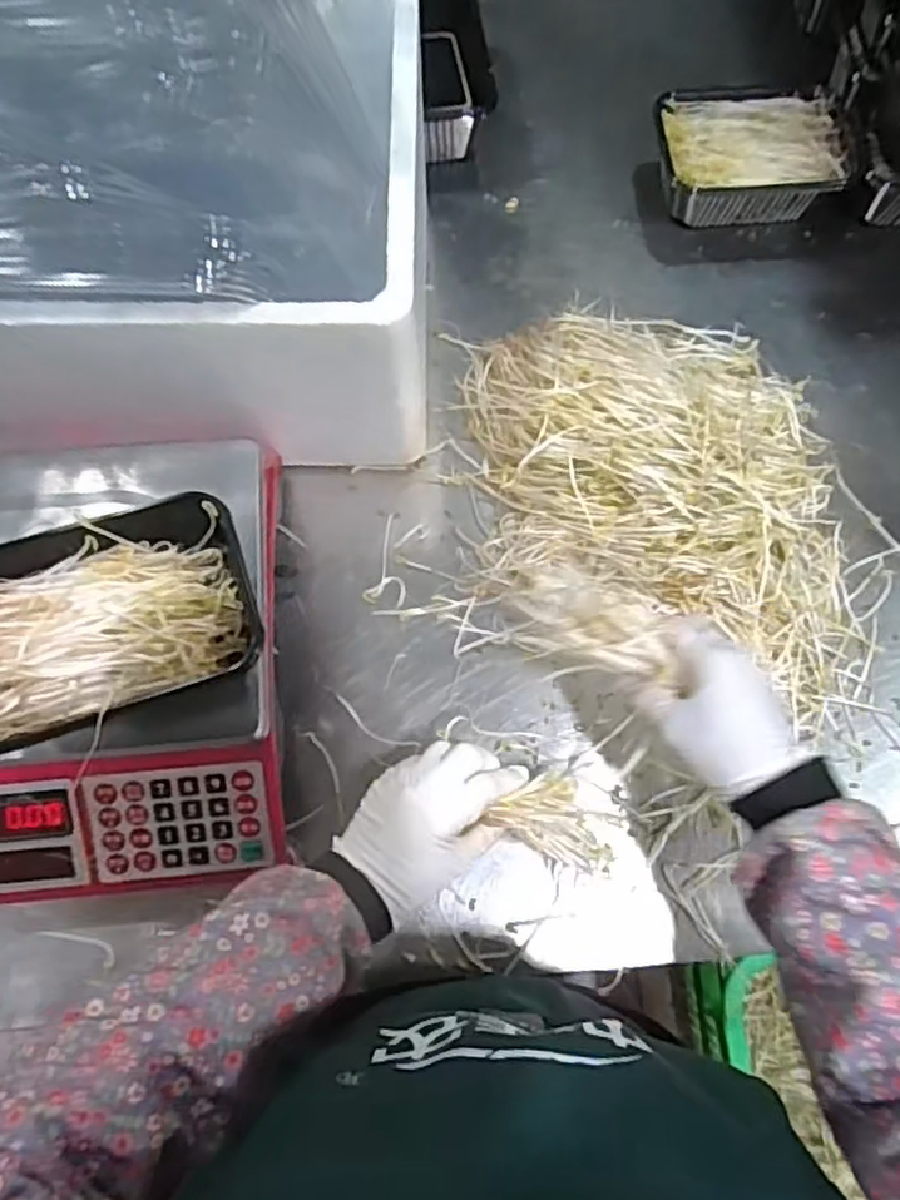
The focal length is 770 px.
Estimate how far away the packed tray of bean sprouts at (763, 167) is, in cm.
75.8
